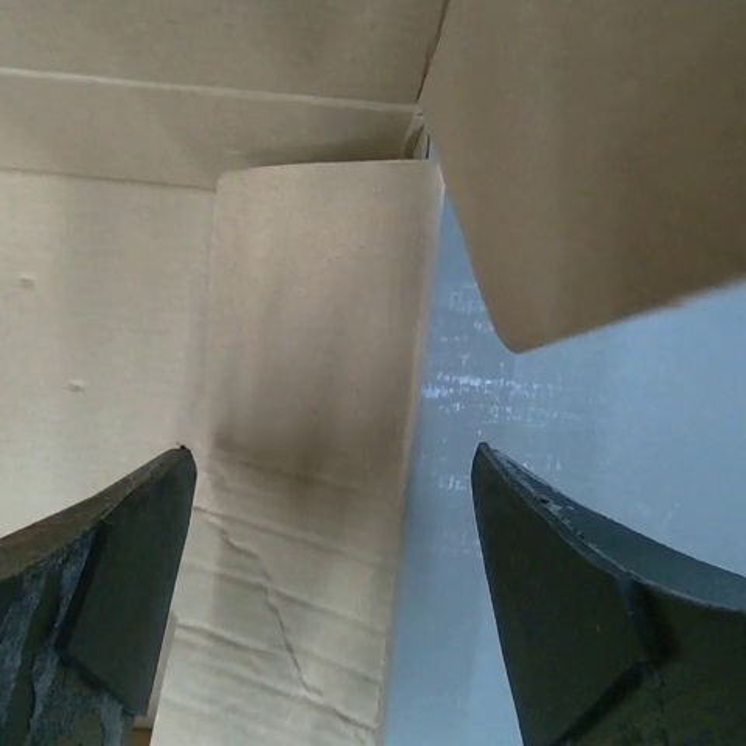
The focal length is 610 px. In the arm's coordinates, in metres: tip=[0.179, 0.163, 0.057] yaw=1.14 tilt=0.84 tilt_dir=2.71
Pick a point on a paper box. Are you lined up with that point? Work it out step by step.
Paper box: at (80, 302)
Spot straight below the gripper: (332, 460)
Offset right in the picture ≈ -0.080 m
Offset up in the picture ≈ 0.042 m
Picture right, in the arm's axes = (cos(yaw), sin(yaw)) = (cos(1.14), sin(1.14)) = (0.418, 0.909)
Picture up, in the arm's axes = (-sin(yaw), cos(yaw)) = (-0.909, 0.418)
Move = offset right * picture right + offset up * picture up = -0.080 * (0.418, 0.909) + 0.042 * (-0.909, 0.418) = (-0.072, -0.055) m
Goal = tip + move = (0.179, 0.163) + (-0.072, -0.055) = (0.107, 0.108) m
Distance to move = sqrt((-0.072)^2 + (-0.055)^2) = 0.091 m
Lined up (within 0.02 m)? 0.091 >= 0.02, so no
